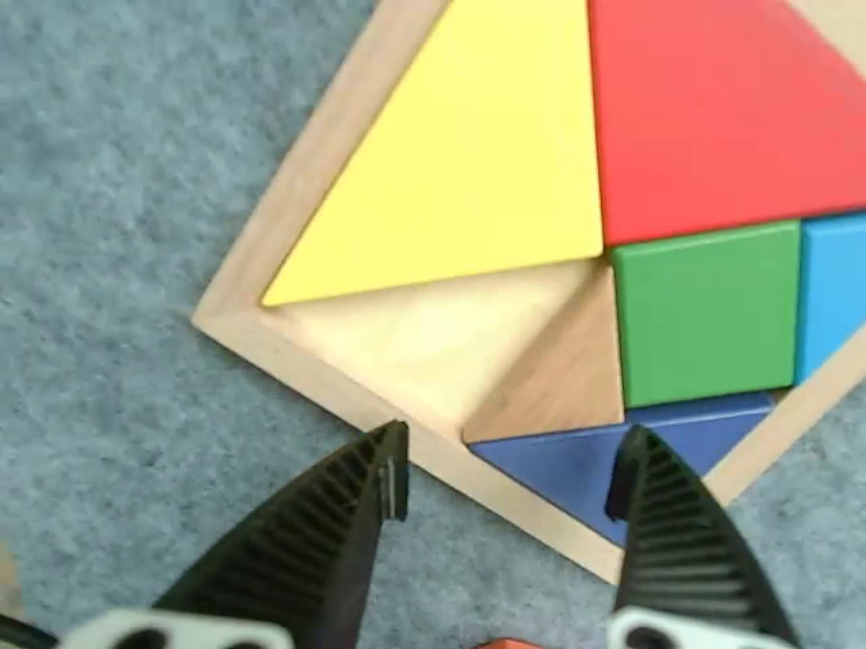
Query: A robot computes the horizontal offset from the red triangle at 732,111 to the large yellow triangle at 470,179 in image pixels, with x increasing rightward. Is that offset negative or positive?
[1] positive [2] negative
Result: 2
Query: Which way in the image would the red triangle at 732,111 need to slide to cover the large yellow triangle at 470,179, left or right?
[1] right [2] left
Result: 2
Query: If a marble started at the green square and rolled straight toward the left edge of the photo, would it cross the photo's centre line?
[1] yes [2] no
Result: 1
